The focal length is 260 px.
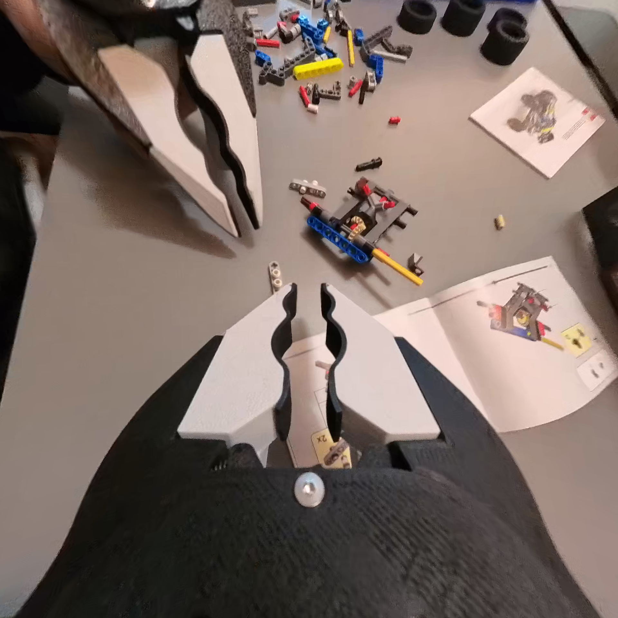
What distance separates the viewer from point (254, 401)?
7.1cm

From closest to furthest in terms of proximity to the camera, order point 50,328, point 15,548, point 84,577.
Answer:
1. point 84,577
2. point 15,548
3. point 50,328

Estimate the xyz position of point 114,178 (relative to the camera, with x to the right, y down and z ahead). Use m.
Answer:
(-0.153, -0.102, 0.204)

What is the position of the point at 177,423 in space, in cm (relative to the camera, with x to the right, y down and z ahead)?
(-3.3, 2.9, 6.5)

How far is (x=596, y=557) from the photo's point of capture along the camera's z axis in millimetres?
160

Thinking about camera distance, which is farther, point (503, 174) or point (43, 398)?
point (503, 174)

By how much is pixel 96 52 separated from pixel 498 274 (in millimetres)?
267

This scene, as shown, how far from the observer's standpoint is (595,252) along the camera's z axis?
239 mm

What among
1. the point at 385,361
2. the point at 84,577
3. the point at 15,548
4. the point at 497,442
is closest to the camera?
the point at 84,577

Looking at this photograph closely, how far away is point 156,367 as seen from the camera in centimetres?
16.6

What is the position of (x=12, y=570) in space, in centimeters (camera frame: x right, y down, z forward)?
(-14.8, 13.0, 12.9)

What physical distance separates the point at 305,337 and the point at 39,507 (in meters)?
0.171

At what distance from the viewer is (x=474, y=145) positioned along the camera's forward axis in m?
0.265

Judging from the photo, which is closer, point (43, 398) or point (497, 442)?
point (497, 442)

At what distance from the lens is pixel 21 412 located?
0.492 ft

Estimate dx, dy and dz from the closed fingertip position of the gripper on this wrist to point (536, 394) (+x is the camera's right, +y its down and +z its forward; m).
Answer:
(0.149, 0.070, 0.017)

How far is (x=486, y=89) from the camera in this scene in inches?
11.67

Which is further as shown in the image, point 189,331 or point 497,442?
point 189,331

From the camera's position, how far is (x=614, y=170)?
0.278 m

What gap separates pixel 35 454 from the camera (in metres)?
0.145

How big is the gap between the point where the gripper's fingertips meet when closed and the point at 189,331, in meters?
0.089

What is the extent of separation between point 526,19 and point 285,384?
587mm

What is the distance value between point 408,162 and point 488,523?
27.6cm

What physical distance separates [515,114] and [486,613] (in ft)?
1.344

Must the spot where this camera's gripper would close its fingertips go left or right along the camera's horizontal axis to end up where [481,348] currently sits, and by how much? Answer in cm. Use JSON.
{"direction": "right", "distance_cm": 12.1}

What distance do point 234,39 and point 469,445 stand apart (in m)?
0.220

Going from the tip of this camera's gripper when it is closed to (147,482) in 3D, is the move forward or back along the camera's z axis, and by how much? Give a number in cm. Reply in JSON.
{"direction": "back", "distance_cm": 9.9}
